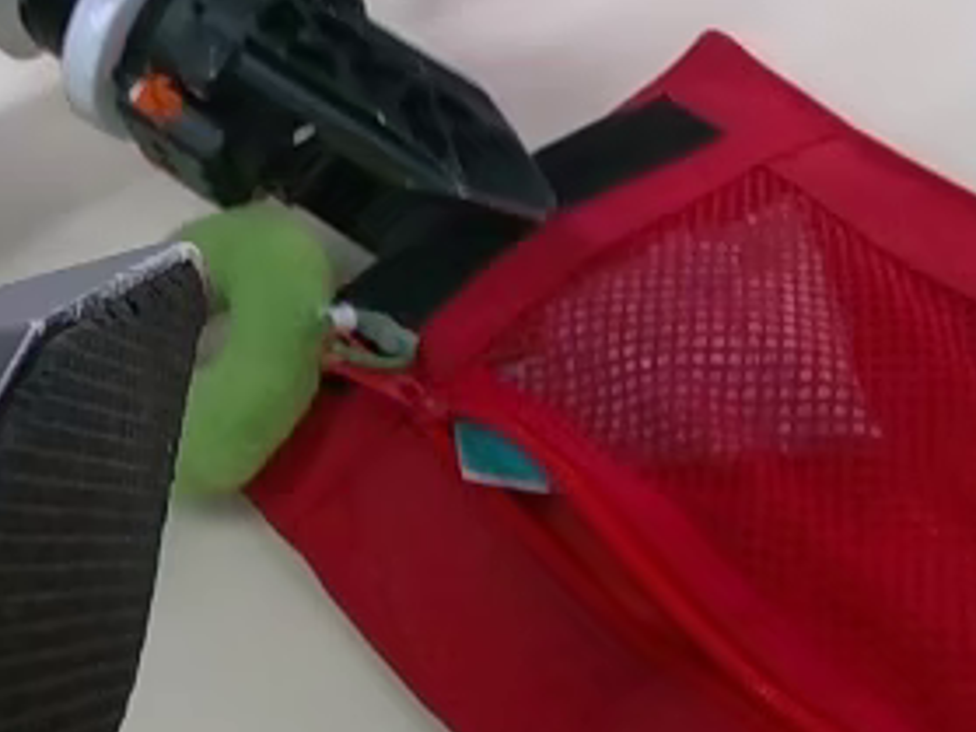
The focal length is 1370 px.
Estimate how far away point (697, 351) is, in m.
0.304
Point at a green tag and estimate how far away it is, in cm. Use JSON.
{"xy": [491, 460], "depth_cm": 28.2}
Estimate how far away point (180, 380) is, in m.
0.099
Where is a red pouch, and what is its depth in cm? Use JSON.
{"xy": [848, 642], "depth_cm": 24.9}
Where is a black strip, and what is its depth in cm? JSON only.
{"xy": [435, 246], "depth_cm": 32.3}
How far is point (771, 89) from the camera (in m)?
0.381
